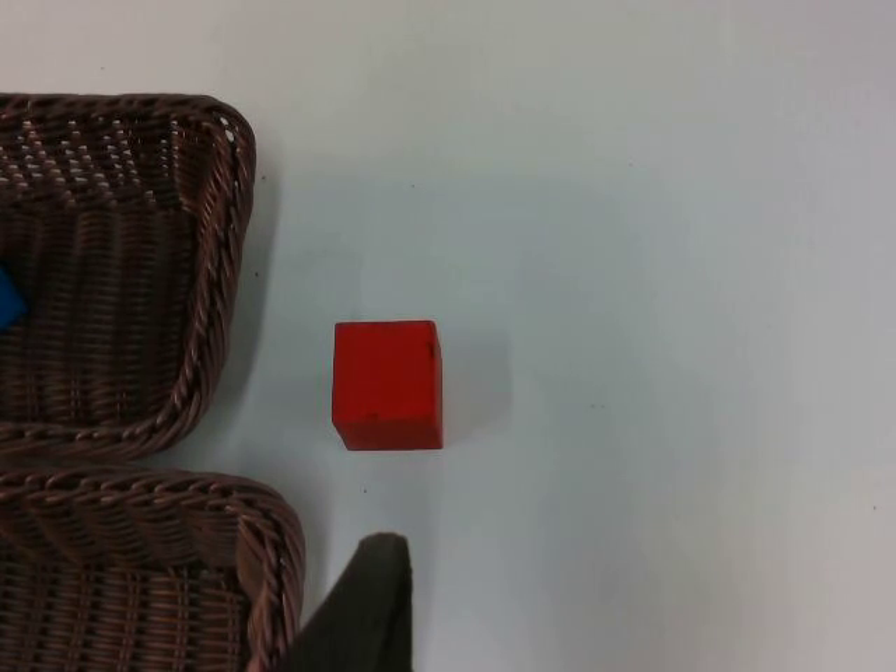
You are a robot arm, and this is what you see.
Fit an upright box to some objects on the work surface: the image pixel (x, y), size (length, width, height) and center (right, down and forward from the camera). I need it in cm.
1. red cube: [387, 389]; [5.1, 4.9, 5.0]; [-2.7, 2.8, 41.5] cm

